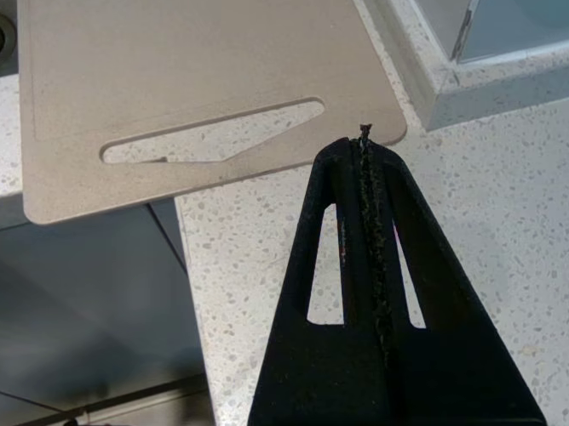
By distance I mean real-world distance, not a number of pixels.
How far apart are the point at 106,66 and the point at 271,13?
124mm

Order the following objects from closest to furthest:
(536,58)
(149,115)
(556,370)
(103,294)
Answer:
(556,370), (536,58), (149,115), (103,294)

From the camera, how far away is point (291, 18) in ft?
1.283

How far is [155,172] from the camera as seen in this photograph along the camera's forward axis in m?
0.349

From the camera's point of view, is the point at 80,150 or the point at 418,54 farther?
the point at 80,150

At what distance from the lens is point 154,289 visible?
516 mm

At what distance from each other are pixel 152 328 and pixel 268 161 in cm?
33.7

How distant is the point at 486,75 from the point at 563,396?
0.590 ft

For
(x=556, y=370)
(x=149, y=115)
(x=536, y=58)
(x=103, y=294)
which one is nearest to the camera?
(x=556, y=370)

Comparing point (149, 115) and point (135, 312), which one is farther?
point (135, 312)

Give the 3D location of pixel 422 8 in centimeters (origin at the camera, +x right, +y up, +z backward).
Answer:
(8.2, 12.2, -31.7)

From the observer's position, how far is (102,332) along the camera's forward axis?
1.943 feet

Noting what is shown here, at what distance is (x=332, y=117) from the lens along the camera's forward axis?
1.167ft

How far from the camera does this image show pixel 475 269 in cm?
30.9

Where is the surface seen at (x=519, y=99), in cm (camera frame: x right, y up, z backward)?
(14.9, 7.3, -34.0)

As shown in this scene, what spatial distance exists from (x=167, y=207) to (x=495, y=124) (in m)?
0.227

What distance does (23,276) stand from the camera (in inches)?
17.62

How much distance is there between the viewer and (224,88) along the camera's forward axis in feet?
1.221

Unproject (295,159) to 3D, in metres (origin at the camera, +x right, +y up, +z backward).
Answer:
(0.007, 0.034, -0.346)

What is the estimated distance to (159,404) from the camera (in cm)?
93.2

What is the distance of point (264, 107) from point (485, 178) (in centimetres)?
14.9

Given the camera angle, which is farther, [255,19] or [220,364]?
[255,19]

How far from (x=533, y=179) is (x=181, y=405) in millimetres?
752
